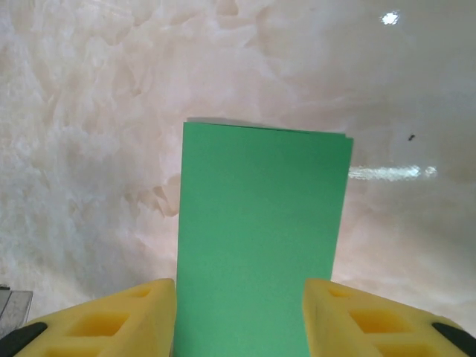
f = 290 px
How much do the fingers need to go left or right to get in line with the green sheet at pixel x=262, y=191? 0.5 inches to the right to line up with the green sheet.
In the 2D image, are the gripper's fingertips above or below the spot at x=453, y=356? In the 2D image, the gripper's fingertips are above the spot at x=453, y=356.
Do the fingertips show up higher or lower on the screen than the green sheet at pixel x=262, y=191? The fingertips are lower in the picture.
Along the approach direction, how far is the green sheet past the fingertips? 2.4 inches from the fingertips.
